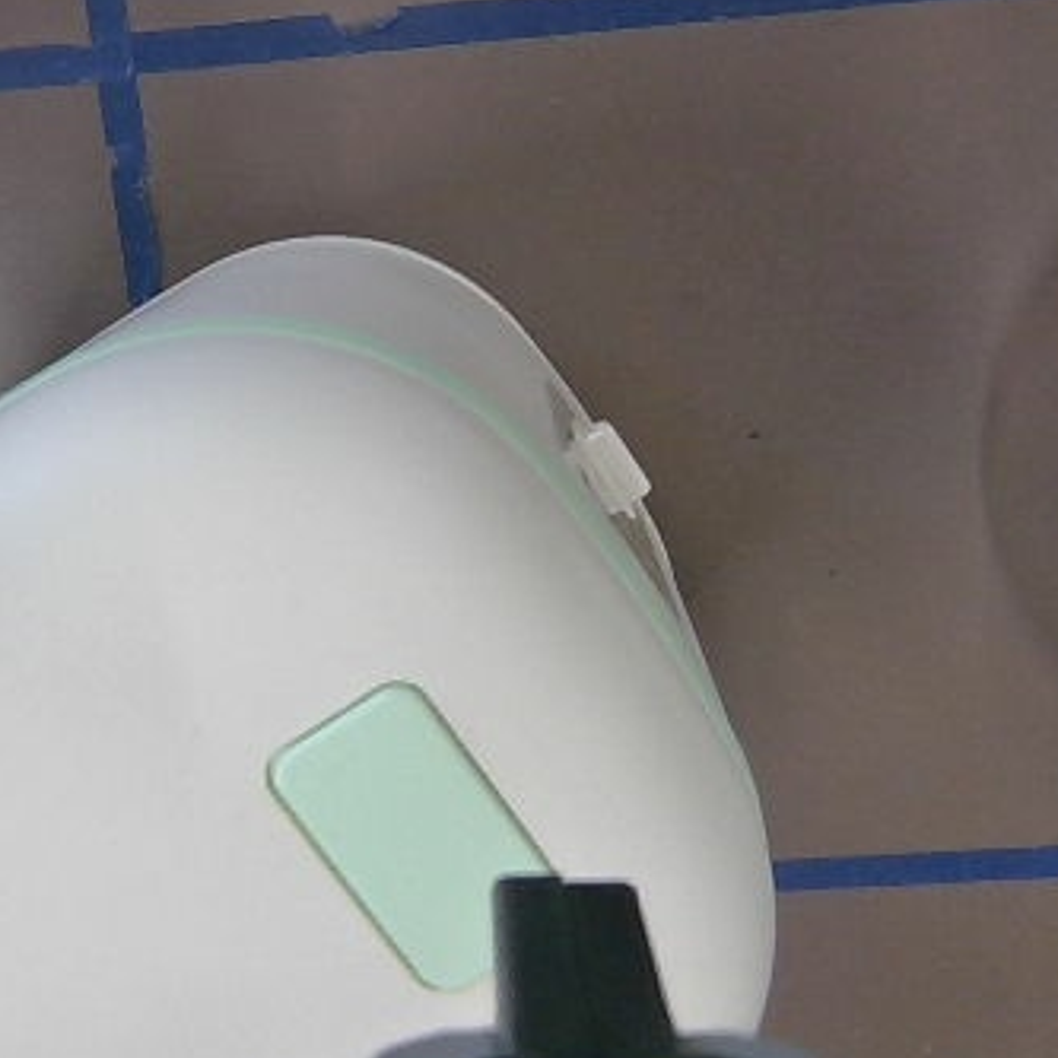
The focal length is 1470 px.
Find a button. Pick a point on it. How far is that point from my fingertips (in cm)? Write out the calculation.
Where the fingertips would meet: pixel (566, 980), depth ≈ 16.0 cm
Button: pixel (411, 837), depth ≈ 20.6 cm
Forward = object depth - fingertip depth = 20.6 - 16.0 = 4.6 cm
Right of the fingertips ≈ -1.9 cm
Down from the fingertips ≈ -0.3 cm
Straight-line distance = sqrt(forward^2 + right^2 + down^2) = sqrt(4.6^2 + (-1.9)^2 + (-0.3)^2) = 5.0 cm
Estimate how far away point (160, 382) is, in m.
0.208
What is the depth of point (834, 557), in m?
0.386
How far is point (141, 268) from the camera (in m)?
0.371
